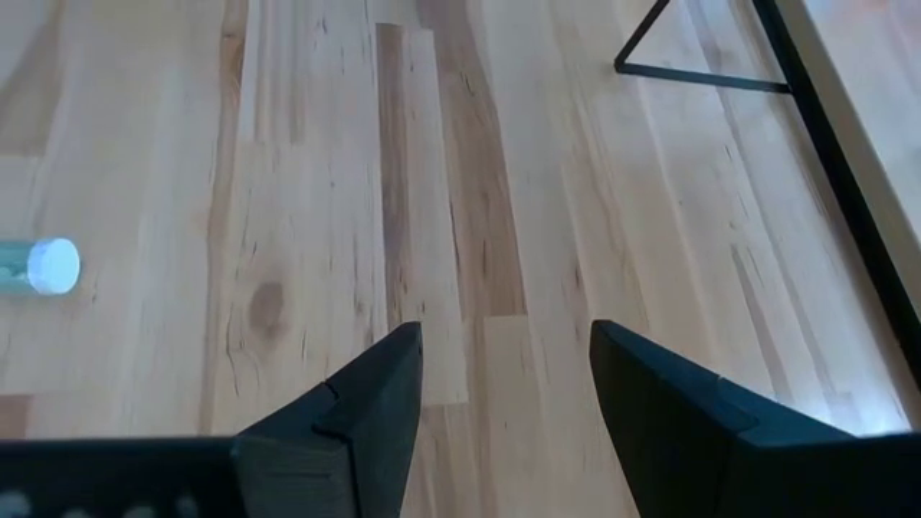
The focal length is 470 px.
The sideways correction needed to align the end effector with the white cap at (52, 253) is 20.5 cm to the left.
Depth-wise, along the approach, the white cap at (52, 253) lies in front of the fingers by 10.5 cm.
